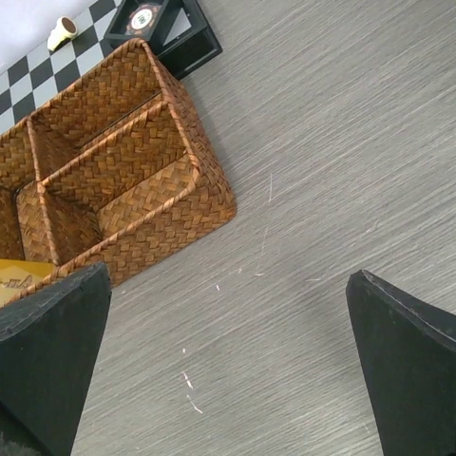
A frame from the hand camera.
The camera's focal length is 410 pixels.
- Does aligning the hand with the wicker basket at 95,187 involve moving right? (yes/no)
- no
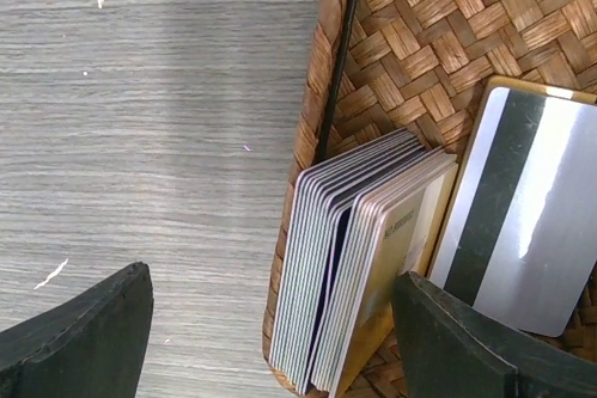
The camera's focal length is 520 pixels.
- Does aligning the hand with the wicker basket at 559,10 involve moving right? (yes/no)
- yes
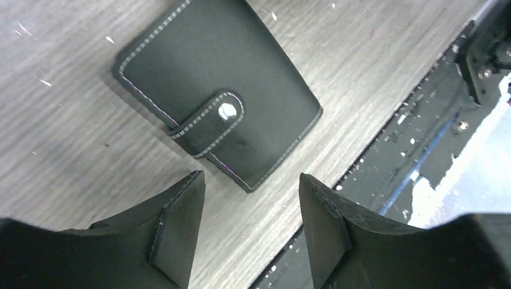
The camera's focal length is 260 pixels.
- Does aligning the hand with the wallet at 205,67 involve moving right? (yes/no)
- no
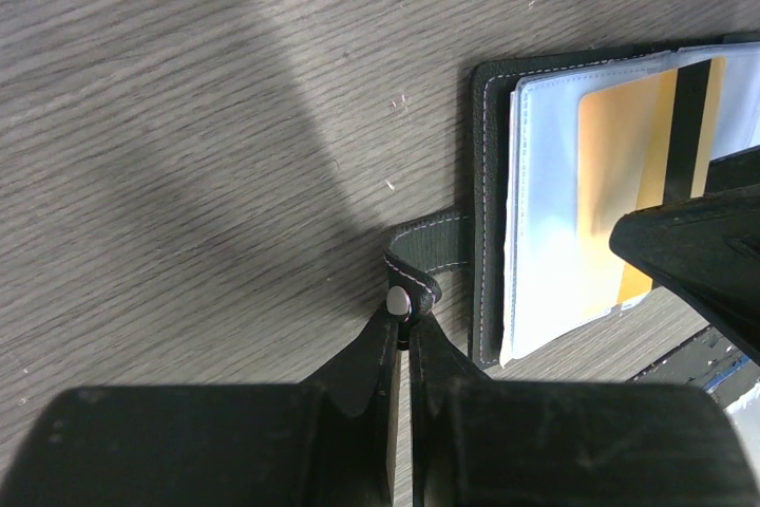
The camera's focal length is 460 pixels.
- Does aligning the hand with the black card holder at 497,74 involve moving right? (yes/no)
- yes
